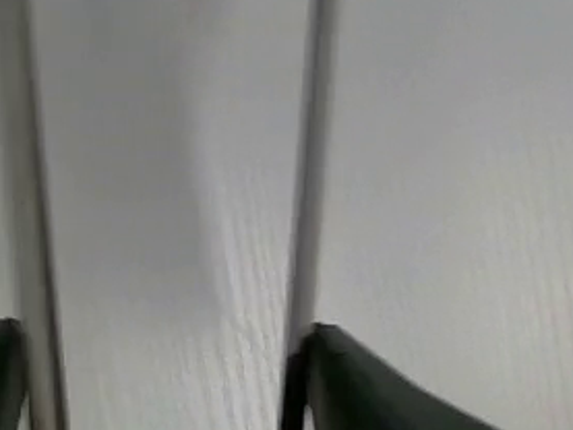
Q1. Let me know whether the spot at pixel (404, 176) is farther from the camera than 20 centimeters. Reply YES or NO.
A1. YES.

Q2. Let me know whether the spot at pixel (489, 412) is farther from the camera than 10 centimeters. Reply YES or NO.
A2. YES.

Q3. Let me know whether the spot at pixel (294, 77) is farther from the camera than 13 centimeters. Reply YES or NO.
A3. YES.

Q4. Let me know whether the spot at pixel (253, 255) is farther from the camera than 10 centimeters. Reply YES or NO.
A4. YES.

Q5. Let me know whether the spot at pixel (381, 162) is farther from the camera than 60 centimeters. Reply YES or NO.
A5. NO.

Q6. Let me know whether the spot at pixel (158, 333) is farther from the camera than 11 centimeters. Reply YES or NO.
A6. YES.

